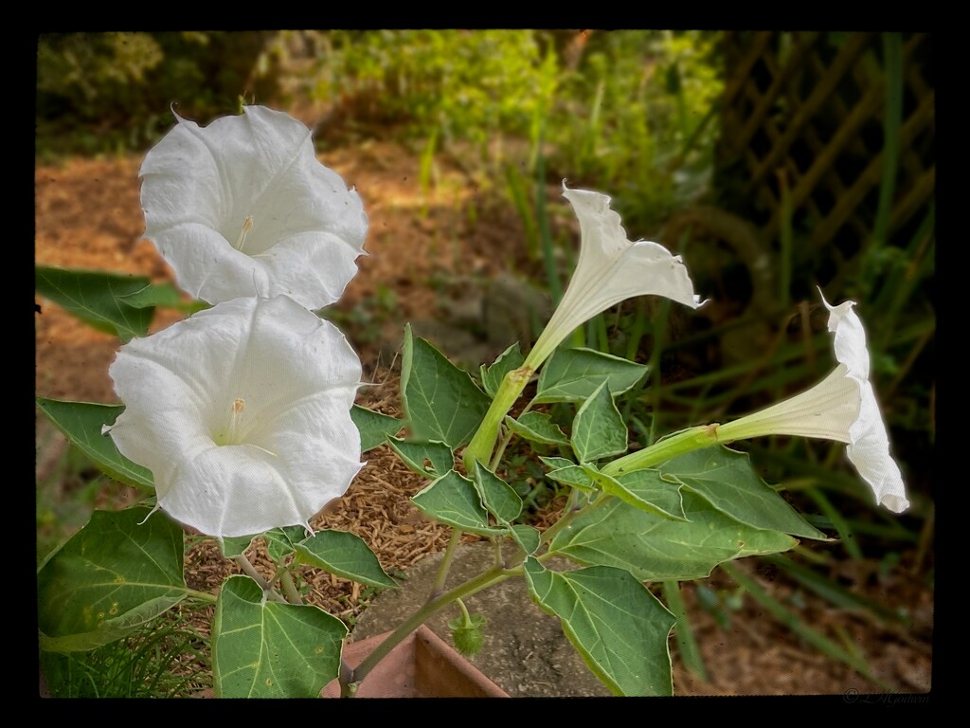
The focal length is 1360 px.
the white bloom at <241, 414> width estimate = 145 millimeters
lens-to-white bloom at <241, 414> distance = 846 millimeters
